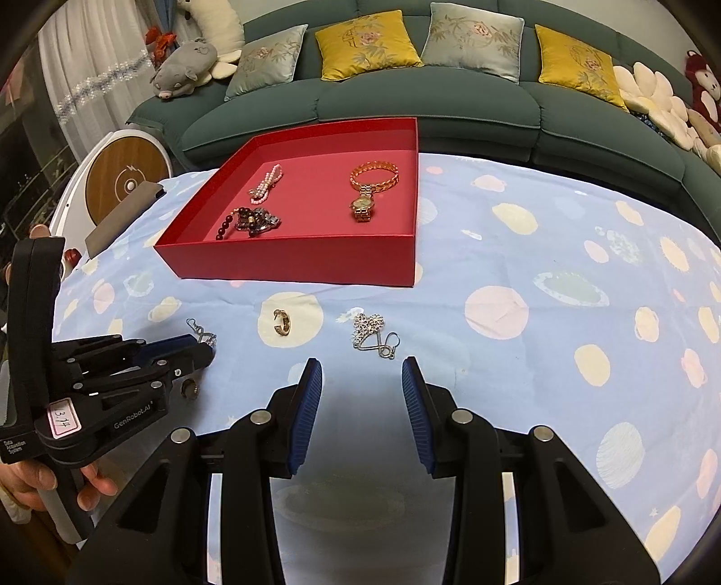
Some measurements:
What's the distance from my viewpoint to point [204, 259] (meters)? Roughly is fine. 0.21m
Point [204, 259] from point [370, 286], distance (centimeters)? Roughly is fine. 15cm
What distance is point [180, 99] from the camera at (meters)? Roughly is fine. 0.87m
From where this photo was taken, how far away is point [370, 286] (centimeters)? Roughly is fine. 21cm
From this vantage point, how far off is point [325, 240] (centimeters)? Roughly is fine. 18cm
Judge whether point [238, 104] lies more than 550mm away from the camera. Yes
